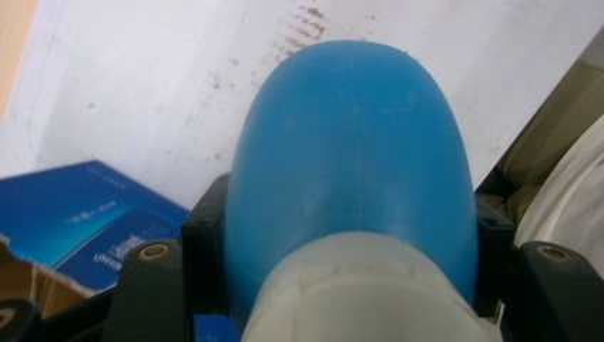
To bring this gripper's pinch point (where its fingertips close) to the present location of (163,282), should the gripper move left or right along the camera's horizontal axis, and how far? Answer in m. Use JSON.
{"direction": "left", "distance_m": 0.037}

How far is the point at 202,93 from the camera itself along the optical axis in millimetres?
331

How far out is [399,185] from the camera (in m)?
0.071

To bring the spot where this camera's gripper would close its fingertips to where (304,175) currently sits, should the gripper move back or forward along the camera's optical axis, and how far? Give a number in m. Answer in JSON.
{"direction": "back", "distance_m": 0.041}

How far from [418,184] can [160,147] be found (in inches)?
13.24

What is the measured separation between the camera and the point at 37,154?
1.210ft

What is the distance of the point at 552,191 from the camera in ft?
1.257

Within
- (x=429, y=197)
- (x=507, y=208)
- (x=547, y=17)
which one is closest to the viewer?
(x=429, y=197)

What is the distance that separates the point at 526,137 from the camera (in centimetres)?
42.3

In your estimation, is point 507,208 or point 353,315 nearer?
point 353,315

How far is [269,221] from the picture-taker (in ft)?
0.236

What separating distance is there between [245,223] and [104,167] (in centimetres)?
35.2

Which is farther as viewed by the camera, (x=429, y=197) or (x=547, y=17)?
(x=547, y=17)

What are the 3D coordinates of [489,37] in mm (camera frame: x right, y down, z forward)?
(180, -129, 296)

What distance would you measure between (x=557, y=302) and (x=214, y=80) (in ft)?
1.077

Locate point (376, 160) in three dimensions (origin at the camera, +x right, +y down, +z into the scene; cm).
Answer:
(1.7, -0.3, 7.2)

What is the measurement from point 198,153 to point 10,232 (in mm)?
170

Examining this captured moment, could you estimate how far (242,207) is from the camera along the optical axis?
76mm

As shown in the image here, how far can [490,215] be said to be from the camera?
0.082 meters

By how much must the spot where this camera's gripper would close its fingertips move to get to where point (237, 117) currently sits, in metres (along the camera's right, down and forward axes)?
(-0.080, -0.065, 0.220)

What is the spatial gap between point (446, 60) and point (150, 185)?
0.349 metres

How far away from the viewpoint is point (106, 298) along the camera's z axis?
0.227ft

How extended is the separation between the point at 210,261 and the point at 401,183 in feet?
0.165

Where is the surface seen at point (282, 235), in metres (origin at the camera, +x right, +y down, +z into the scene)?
(-0.004, 0.015, 0.070)

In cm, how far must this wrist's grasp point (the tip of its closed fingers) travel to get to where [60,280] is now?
20.8

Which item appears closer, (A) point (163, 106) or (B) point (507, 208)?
(A) point (163, 106)

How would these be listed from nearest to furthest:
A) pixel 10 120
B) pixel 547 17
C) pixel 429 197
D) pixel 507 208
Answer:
pixel 429 197 < pixel 547 17 < pixel 10 120 < pixel 507 208
